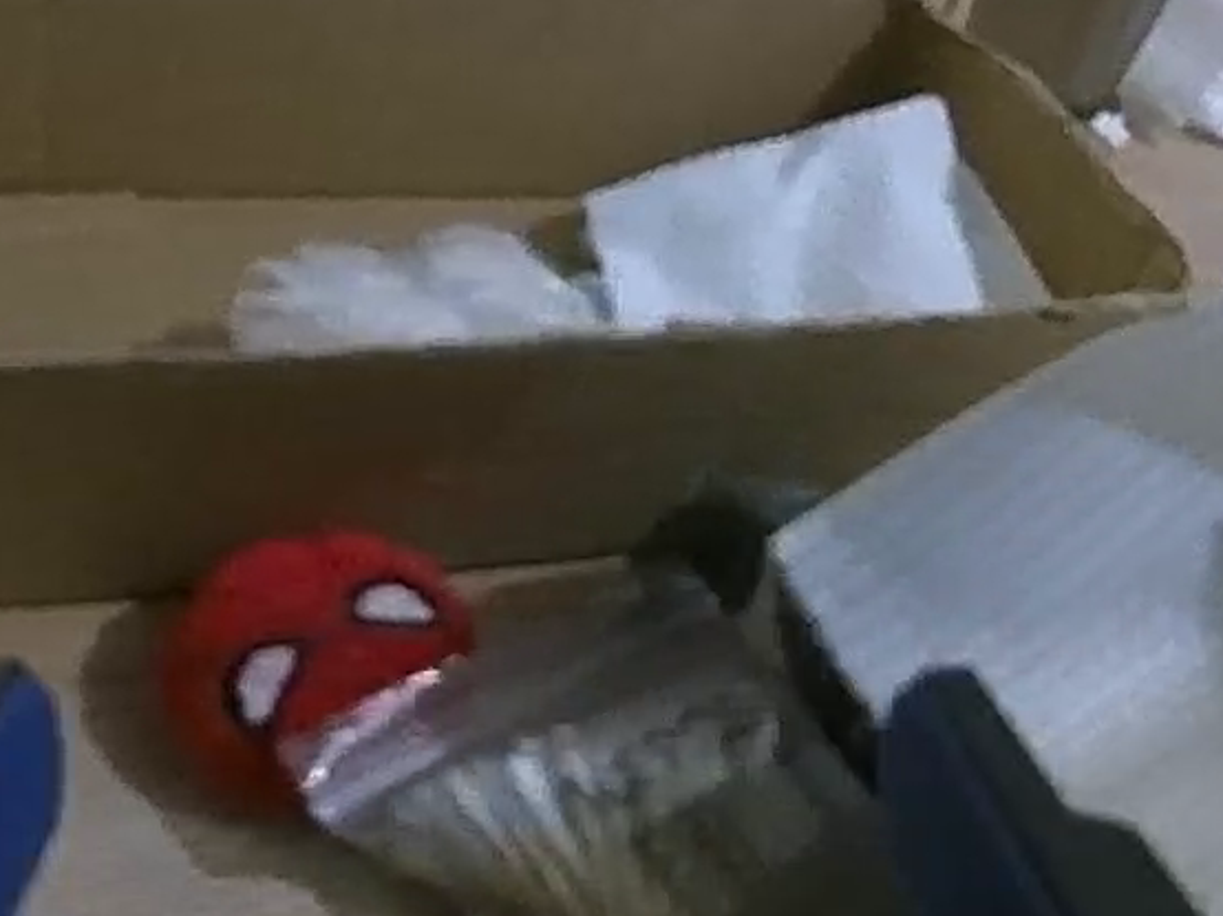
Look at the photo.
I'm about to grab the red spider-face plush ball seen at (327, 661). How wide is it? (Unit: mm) around 33 millimetres
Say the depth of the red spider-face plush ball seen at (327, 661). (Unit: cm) around 19.9 centimetres
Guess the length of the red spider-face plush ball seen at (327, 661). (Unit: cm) around 4.9 centimetres
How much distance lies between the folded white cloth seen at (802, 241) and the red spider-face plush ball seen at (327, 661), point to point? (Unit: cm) around 16.6 centimetres
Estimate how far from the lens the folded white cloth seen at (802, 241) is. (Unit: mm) around 310 millimetres
